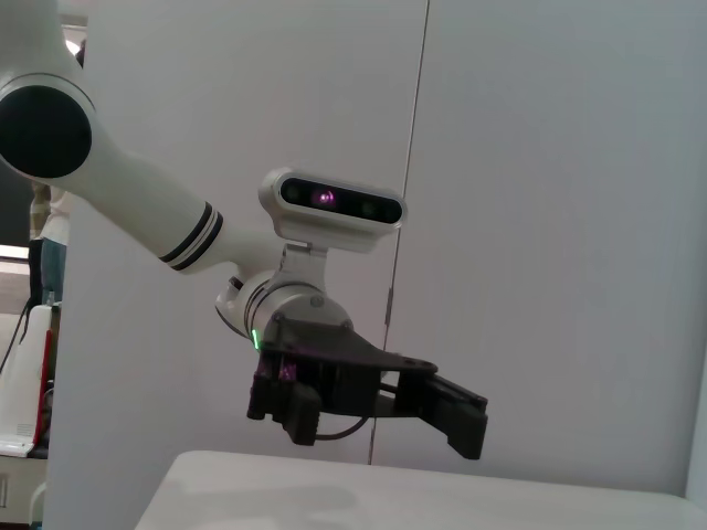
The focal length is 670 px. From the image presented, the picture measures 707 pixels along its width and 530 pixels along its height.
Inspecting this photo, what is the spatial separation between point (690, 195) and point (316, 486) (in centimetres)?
53.2

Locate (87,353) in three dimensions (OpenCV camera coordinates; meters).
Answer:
(-0.314, 0.100, 0.774)

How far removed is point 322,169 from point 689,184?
42.3 centimetres

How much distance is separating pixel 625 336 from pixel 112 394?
1.968ft

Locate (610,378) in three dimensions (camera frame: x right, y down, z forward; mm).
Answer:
(292, 130, 789)

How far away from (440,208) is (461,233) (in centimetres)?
3.8

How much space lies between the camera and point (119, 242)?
76.3 centimetres

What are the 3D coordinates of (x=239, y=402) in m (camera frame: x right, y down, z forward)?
(-0.141, 0.157, 0.777)

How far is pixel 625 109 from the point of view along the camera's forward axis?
76.5 centimetres

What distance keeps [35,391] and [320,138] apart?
1.427 metres

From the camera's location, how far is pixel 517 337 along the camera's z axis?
0.780m

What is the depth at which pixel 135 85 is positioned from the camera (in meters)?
0.739

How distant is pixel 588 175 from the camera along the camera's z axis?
76.8 centimetres

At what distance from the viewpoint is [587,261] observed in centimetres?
77.6

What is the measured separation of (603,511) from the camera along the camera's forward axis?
0.712m

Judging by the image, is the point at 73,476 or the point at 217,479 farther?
the point at 73,476

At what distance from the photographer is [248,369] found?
77.3 centimetres

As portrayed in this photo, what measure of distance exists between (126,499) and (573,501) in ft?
1.662

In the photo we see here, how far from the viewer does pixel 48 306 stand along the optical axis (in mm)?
1811

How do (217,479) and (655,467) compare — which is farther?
(655,467)
